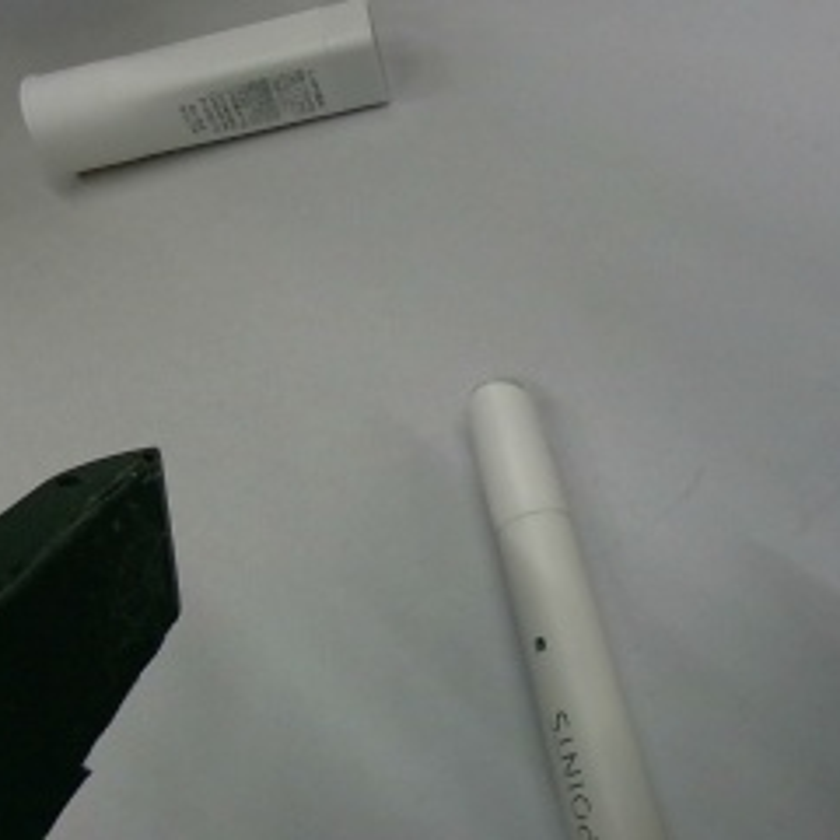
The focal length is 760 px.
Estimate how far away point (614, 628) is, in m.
0.121
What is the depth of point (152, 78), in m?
0.184
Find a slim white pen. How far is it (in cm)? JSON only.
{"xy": [610, 803], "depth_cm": 9.8}
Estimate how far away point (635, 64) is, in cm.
18.9
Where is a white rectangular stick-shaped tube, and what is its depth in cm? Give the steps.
Pixel: (285, 71)
Endpoints: (30, 129), (375, 49)
Apparent size = √((375 - 30)² + (129 - 49)²) = 354 px
Real size ≈ 8.7 cm
Depth = focal length · real size / apparent size = 760 · 8.7 / 354 = 18.7 cm
